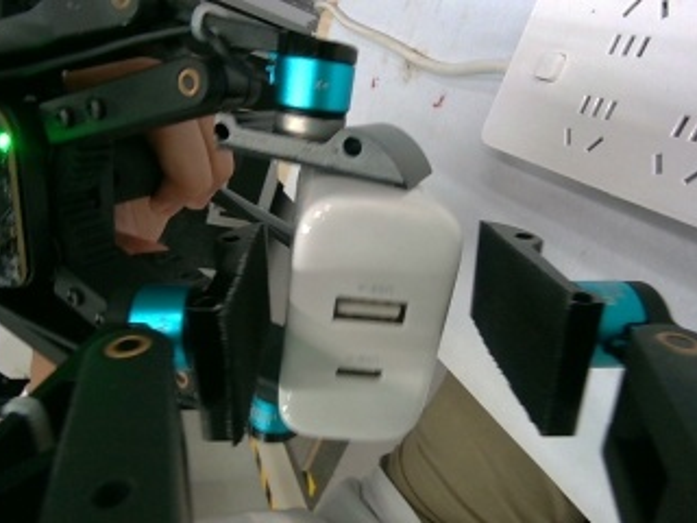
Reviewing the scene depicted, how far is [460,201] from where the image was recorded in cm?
30.5

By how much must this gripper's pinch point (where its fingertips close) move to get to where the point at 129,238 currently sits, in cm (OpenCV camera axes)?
(-8.3, -1.5, 5.6)

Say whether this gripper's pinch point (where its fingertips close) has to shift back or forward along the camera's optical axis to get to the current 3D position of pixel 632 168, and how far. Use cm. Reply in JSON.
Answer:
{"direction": "forward", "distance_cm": 7.5}

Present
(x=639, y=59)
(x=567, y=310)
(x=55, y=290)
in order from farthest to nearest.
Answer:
(x=639, y=59), (x=55, y=290), (x=567, y=310)

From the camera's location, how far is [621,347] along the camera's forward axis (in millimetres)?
101

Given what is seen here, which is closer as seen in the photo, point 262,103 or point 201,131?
point 262,103

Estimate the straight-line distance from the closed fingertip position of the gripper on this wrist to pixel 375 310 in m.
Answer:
0.046

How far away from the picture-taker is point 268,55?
8.6cm

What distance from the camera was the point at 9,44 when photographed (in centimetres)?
8.8

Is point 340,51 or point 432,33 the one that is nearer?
point 340,51

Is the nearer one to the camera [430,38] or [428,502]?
[430,38]

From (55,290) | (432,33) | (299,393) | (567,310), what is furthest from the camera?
(432,33)

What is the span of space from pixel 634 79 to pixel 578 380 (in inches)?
5.93

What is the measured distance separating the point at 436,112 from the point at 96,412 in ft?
1.030

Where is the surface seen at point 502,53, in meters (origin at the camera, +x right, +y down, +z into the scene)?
(0.093, -0.126, 0.291)

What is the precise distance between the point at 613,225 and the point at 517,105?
0.074m

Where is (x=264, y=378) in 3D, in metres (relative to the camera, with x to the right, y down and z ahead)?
(-0.017, 0.023, 0.093)

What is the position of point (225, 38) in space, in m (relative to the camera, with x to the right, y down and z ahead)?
(-0.022, -0.040, 0.083)

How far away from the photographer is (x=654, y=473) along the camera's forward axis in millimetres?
83

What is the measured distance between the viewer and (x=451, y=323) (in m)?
0.299

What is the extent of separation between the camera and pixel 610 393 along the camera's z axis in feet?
0.695

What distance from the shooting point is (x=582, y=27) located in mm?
213

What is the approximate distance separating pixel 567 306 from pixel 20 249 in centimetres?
11.4

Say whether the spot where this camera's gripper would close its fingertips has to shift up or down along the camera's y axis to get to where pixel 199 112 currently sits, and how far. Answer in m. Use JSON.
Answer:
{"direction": "up", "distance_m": 0.033}

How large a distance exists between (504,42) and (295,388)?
0.285 m

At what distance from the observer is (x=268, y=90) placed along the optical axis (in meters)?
0.089

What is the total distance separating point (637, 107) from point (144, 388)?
7.97 inches
